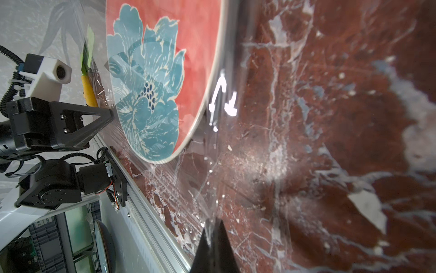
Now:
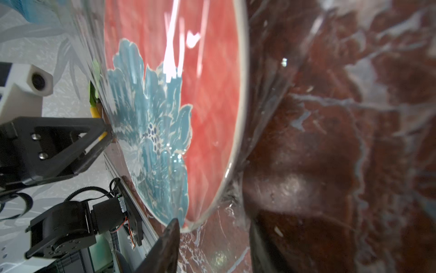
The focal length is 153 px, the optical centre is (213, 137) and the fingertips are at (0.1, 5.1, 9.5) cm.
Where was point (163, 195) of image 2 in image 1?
[155, 141]
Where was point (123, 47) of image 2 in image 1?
[124, 12]
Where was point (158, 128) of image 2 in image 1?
[153, 83]
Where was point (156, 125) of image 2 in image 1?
[151, 82]
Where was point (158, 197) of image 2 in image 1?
[151, 145]
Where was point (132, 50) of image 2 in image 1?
[132, 15]
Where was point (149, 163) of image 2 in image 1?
[143, 119]
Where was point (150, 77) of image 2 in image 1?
[149, 36]
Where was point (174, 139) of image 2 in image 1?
[167, 88]
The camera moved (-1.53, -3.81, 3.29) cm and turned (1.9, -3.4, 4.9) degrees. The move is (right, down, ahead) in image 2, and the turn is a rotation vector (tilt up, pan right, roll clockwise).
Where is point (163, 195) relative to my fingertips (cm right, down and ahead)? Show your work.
Match in image 1: (155, 141)
Lens distortion: small, but non-square pixels can throw off triangulation
Depth by eye ≈ 15.2 cm
Right of the camera ≈ -4.9 cm
Down from the camera ≈ 5.4 cm
Offset = (right, down, depth) − fingertips = (-4.9, 5.4, 15.2) − (0.1, 5.1, 9.5) = (-5.0, 0.3, 5.7) cm
Would the fingertips close on that exact spot? no
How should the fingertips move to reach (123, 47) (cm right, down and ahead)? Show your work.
Match in image 1: (124, 12)
Lens distortion: small, but non-square pixels can throw off triangulation
Depth by eye ≈ 15.9 cm
Right of the camera ≈ -9.3 cm
Down from the camera ≈ -8.7 cm
Offset = (right, down, depth) − fingertips = (-9.3, -8.7, 15.9) − (0.1, 5.1, 9.5) = (-9.4, -13.8, 6.4) cm
Would the fingertips close on that exact spot? no
